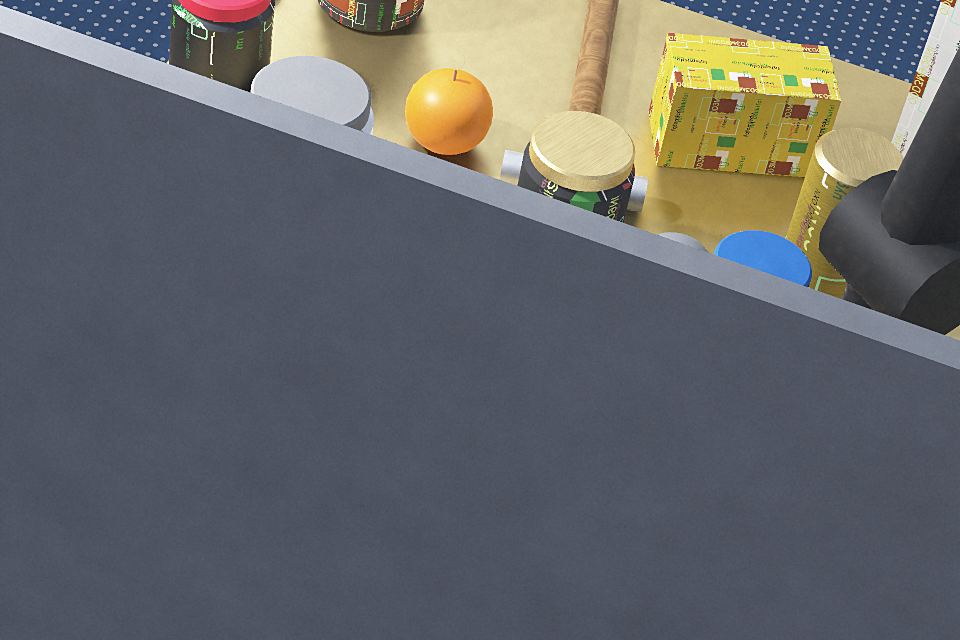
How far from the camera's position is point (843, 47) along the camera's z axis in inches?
129.74

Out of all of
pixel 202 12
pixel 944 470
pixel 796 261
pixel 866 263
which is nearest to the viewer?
pixel 944 470

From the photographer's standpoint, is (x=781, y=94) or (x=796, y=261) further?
(x=781, y=94)

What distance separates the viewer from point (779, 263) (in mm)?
1414

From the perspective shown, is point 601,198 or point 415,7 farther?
point 415,7

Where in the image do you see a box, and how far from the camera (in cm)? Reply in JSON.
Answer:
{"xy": [741, 104], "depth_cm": 161.0}

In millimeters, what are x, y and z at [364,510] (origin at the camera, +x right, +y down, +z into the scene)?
(-67, 111, 1236)

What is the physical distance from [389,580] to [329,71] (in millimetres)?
381

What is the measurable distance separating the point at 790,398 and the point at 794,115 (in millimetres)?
599

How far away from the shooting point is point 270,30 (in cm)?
158.6

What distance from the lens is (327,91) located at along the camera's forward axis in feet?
4.73

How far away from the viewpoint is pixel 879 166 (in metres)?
1.49

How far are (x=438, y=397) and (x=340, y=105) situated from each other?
347 millimetres

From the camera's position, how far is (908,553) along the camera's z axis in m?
1.10

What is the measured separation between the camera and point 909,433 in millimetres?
1047

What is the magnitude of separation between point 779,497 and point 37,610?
56.5 centimetres

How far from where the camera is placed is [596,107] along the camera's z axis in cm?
165.7

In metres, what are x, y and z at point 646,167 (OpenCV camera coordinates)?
(0.130, -0.119, 1.649)
